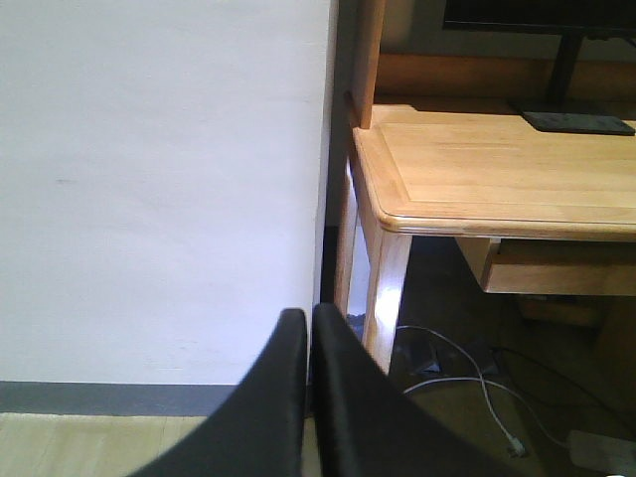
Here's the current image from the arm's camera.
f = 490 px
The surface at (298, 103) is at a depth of 798 mm.
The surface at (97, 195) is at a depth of 875 mm.
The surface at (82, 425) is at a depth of 1091 mm.
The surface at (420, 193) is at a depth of 629 mm.
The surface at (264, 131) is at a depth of 821 mm.
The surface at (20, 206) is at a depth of 886 mm.
